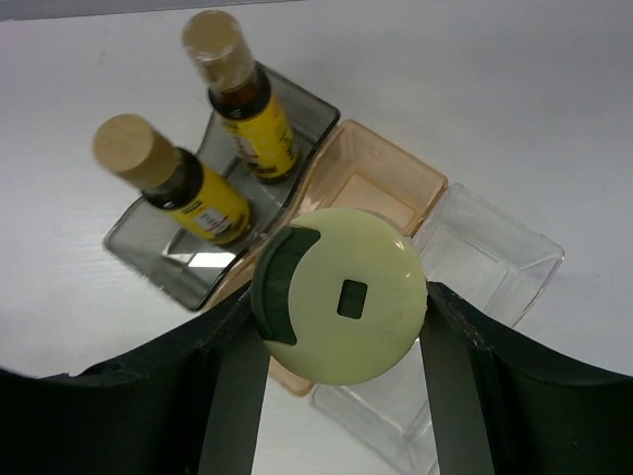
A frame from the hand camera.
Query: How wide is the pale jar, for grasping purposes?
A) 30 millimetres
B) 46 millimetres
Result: B
